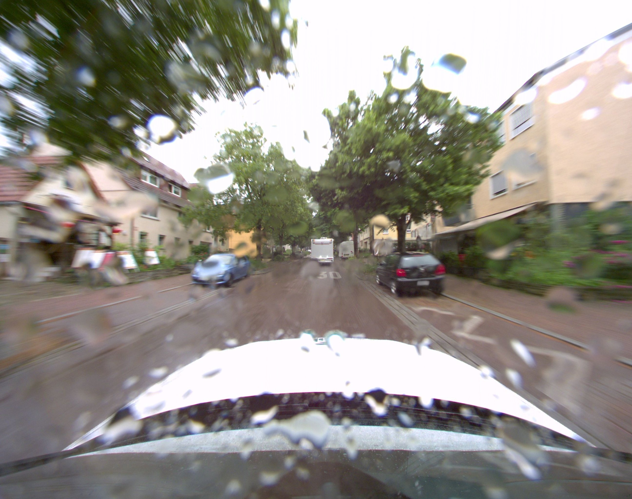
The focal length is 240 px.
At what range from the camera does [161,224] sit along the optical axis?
18.7 m

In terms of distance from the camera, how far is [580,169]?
10.6m

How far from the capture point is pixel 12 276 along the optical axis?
959cm

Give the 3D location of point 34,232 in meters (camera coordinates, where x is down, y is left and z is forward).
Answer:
(-0.69, 12.50, 10.33)

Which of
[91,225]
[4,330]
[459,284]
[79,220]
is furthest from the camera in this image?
[91,225]

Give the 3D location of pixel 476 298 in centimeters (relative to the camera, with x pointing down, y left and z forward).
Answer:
(142, -443, 673)

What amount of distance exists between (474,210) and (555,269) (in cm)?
1035

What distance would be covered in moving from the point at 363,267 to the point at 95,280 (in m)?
13.2

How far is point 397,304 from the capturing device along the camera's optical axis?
670 centimetres

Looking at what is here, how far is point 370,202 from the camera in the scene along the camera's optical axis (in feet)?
34.5

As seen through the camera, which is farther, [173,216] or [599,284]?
[173,216]

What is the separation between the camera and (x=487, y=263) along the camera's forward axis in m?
9.75

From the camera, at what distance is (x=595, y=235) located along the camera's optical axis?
8.93 m

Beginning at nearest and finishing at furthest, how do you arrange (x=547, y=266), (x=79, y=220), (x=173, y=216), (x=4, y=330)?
1. (x=4, y=330)
2. (x=547, y=266)
3. (x=79, y=220)
4. (x=173, y=216)

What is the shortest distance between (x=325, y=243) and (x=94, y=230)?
16.4m

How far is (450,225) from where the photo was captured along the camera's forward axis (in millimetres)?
18995

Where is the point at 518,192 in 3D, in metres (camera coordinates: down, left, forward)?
(-2.95, -10.54, 12.62)

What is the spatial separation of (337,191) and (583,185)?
11101 mm

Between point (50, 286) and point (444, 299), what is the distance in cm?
1406

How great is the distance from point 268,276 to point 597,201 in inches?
643

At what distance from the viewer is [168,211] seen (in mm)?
19602

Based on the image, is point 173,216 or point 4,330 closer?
point 4,330
